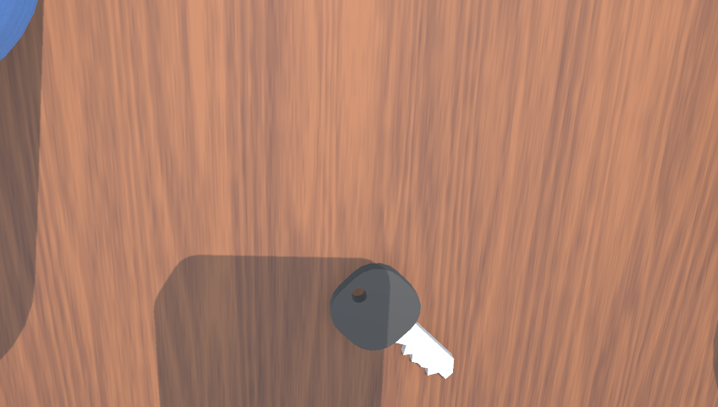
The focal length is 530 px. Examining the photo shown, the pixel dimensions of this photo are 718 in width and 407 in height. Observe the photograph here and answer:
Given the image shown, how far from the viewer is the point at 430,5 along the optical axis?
11.7 cm

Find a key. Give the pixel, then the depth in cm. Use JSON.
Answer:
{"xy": [386, 317], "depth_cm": 13.5}

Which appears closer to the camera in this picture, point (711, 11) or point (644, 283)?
point (711, 11)

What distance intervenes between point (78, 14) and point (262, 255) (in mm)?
65

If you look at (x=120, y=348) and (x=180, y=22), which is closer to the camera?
(x=180, y=22)

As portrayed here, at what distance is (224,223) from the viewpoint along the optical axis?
0.127 meters

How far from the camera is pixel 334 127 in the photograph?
4.84 inches

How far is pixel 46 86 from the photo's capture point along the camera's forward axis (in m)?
0.113

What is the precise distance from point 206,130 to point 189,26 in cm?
2.2

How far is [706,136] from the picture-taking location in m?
0.135

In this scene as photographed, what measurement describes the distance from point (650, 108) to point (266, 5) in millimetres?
96

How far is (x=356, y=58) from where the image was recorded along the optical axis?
4.68 inches

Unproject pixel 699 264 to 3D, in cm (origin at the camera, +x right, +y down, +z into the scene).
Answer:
(9.4, 1.7, 14.6)

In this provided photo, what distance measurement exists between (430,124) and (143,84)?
2.56 inches

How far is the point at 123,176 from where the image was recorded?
12.0 cm

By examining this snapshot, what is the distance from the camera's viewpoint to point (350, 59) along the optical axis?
0.119 metres

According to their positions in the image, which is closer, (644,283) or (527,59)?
(527,59)

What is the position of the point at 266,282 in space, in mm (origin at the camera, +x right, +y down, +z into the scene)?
(-23, 20, 132)
